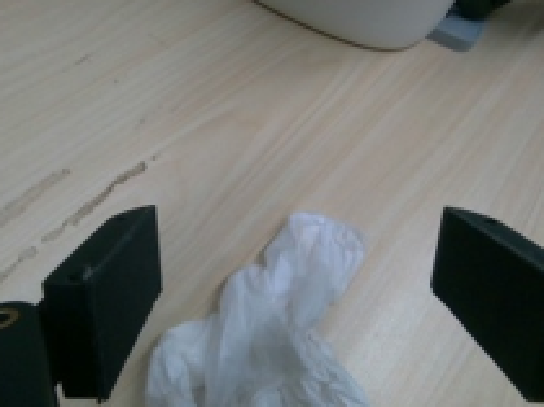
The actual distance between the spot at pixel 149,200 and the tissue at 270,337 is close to 0.090 meters.
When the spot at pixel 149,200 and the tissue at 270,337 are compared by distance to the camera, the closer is the tissue at 270,337.
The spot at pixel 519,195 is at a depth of 0.231 meters.
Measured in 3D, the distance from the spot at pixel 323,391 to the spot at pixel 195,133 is 0.145 meters.
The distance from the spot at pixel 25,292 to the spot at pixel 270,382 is 0.111 meters.
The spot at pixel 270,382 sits 0.154 meters from the camera.
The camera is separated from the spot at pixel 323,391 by 0.155 meters.
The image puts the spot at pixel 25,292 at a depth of 0.162 meters.
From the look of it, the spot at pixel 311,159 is 0.219 meters from the camera.
